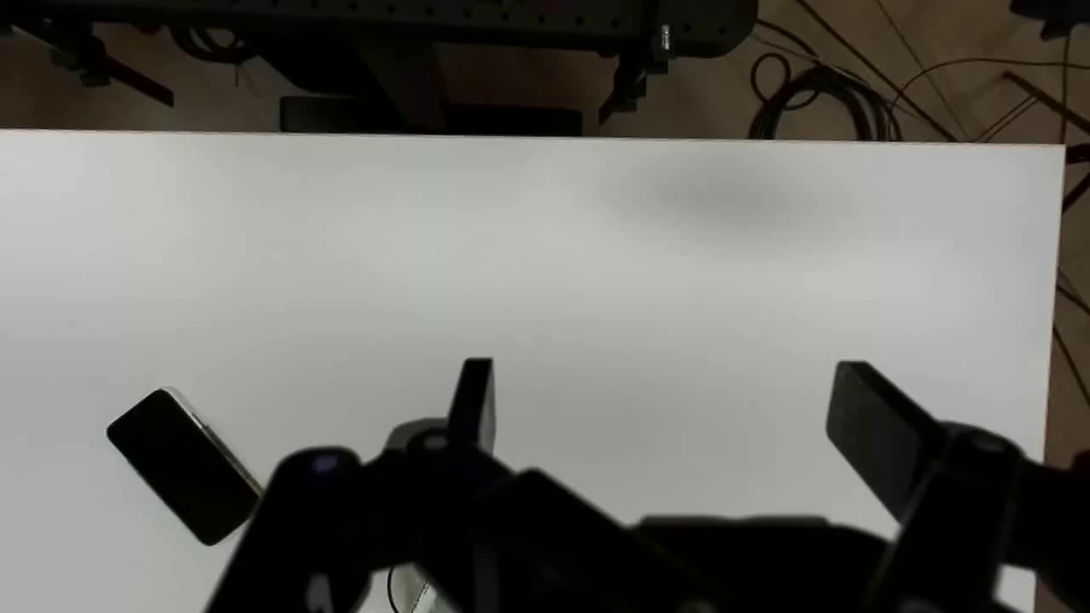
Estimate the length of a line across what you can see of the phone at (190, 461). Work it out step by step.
Actual span ≈ 7.7 cm
Edges: (156, 492), (217, 438)
Span in the image = √((217 - 156)² + (492 - 438)²) = 81 px
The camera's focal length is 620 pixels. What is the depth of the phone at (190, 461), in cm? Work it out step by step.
Depth = focal length · actual span / span in the image = 620 · 7.7 / 81 = 58.9 cm
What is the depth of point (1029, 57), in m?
1.561
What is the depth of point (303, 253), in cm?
58.1
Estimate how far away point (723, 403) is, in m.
0.629
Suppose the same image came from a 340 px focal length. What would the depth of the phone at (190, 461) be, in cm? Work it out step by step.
Depth = focal length · actual span / span in the image = 340 · 7.7 / 81 = 32.3 cm
